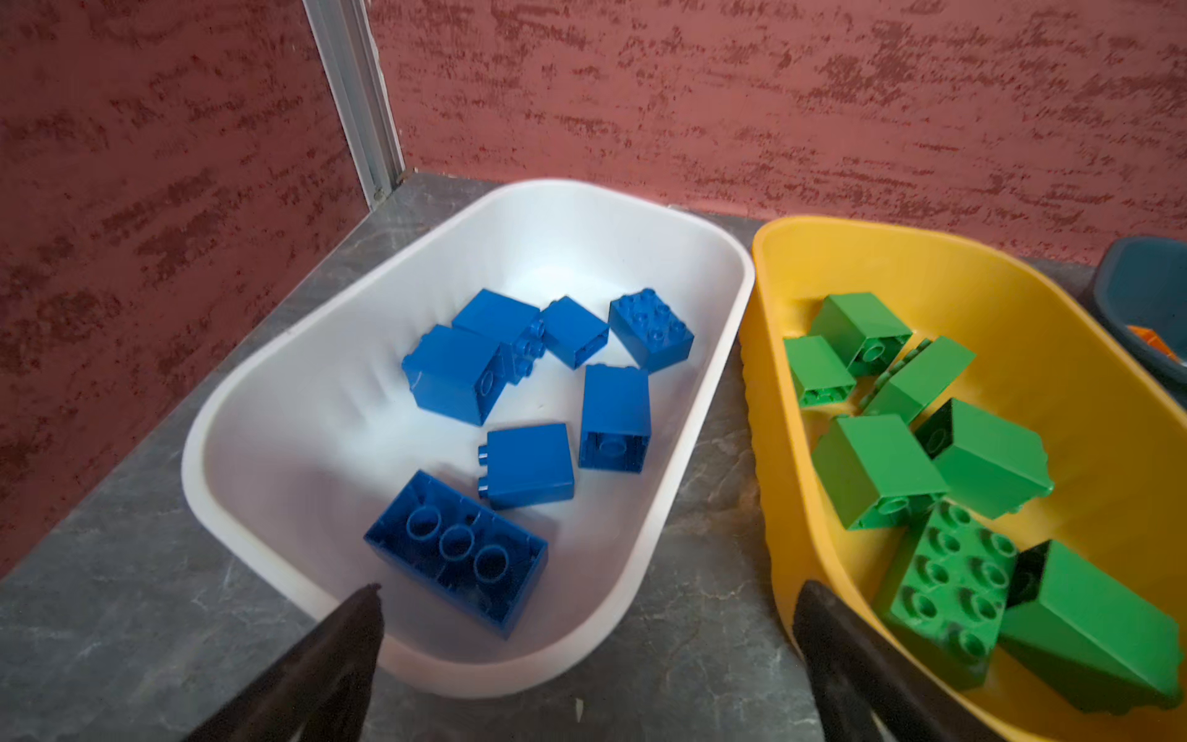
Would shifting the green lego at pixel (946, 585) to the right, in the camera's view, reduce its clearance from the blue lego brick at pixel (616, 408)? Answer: no
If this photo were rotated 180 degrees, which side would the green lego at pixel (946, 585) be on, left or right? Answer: left
